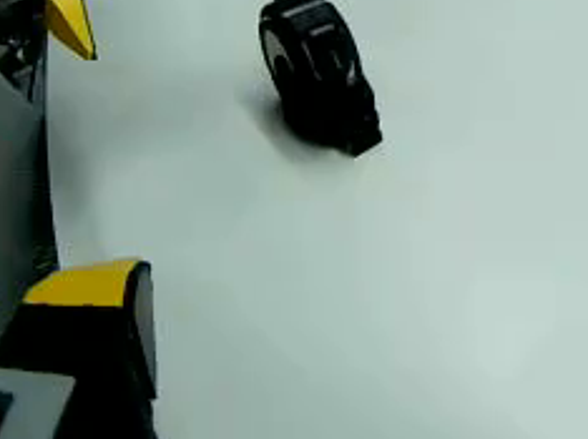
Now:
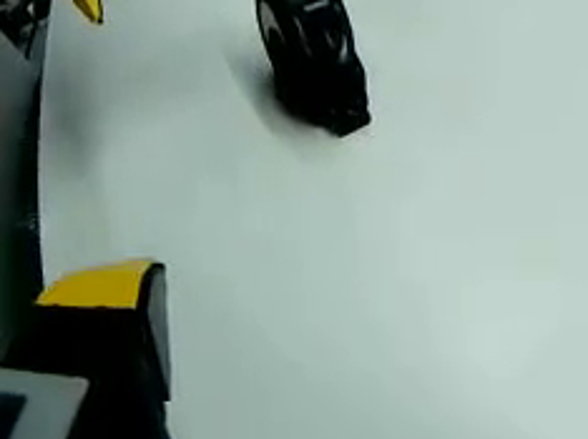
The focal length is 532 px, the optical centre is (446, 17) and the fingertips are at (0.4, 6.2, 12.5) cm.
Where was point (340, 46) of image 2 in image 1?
[348, 68]
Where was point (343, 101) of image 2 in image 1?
[353, 122]
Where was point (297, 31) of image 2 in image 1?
[305, 56]
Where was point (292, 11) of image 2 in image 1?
[299, 36]
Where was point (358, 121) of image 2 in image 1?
[370, 140]
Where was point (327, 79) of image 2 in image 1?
[337, 100]
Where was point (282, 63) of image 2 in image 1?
[289, 88]
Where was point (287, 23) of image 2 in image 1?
[294, 49]
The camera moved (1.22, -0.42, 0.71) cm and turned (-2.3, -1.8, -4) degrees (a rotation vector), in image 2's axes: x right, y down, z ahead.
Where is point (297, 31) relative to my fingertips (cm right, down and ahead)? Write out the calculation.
Same point in image 1: (305, 56)
Lens distortion: small
With the camera's turn undone = (305, 56) rotated by (2.3, 1.8, 4) degrees = (321, 25)
Shift in x = 321 − 297 = 24 px
Pixels from centre = 321 − 446 = -125 px
Depth = (focal length × move right − pixels from centre × move ahead) / shift = (532 × 1.22 − (-125) × 0.71) / 24 = (649.04 − (-88.75)) / 24 = 737.79 / 24 = 30.7 cm
Right of the camera ≈ -8.8 cm
Down from the camera ≈ 0.8 cm
From the fingertips = (right, down, depth) − fingertips = (-8.8, 0.8, 30.7) − (0.4, 6.2, 12.5) = (-9.2, -5.4, 18.2) cm
If I closed now, would that point be between the fingertips? no
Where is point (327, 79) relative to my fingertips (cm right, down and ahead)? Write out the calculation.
Same point in image 1: (337, 100)
Lens distortion: small
With the camera's turn undone = (337, 100) rotated by (2.3, 1.8, 4) degrees = (350, 71)
Shift in x = 350 − 327 = 23 px
Pixels from centre = 350 − 446 = -96 px
Depth = (focal length × move right − pixels from centre × move ahead) / shift = (532 × 1.22 − (-96) × 0.71) / 23 = (649.04 − (-68.16)) / 23 = 717.2 / 23 = 31.2 cm
Right of the camera = (x − centre x) × depth / focal length = (327 − 446) × 31.2 / 532 = -7.0 cm
Down from the camera = (y − centre y) × depth / focal length = (79 − 17) × 31.2 / 532 = 3.6 cm
From the fingertips = (right, down, depth) − fingertips = (-7.0, 3.6, 31.2) − (0.4, 6.2, 12.5) = (-7.4, -2.6, 18.7) cm
If I closed now, would that point be between the fingertips? no
